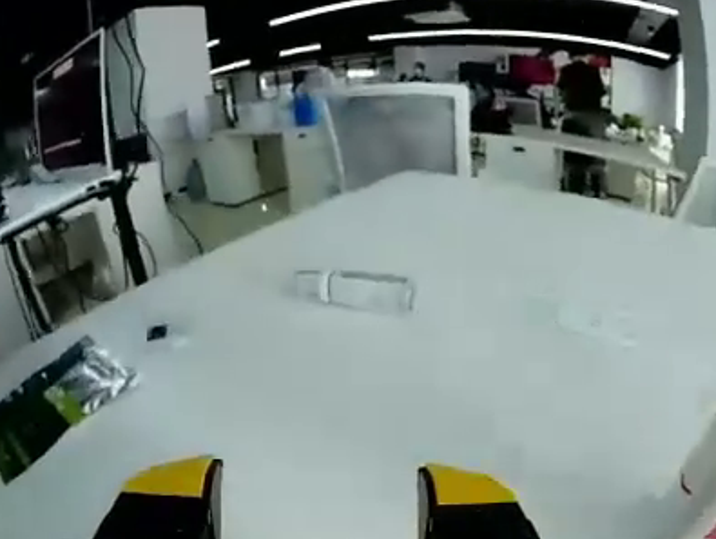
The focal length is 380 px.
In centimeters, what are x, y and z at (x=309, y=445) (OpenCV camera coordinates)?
(-2.8, 10.8, 21.8)

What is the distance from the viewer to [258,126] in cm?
313.9

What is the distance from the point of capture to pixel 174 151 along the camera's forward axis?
3893mm

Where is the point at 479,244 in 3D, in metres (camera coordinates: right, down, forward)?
(0.167, -0.036, 0.510)

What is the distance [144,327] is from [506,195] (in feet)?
2.310

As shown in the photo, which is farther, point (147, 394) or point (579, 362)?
point (579, 362)

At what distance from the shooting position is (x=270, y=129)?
115.65 inches

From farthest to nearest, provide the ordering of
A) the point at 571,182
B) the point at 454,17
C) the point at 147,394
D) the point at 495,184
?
the point at 454,17 → the point at 571,182 → the point at 495,184 → the point at 147,394

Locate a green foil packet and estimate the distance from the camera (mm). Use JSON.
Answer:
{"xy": [57, 401], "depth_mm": 231}

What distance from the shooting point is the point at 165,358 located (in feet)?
0.973

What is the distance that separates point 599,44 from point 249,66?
528.2cm

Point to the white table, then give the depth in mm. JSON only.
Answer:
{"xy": [492, 380], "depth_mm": 266}

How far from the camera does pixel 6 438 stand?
7.24 inches

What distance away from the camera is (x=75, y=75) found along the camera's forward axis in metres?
0.447

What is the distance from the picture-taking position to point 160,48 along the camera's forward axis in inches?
135.30

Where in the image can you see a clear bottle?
[356,289]

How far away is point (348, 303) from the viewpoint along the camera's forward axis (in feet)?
1.231

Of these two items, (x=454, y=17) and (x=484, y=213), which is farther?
(x=454, y=17)

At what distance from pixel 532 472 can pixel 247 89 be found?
18.901 ft

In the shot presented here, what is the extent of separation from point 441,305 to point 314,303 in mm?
125
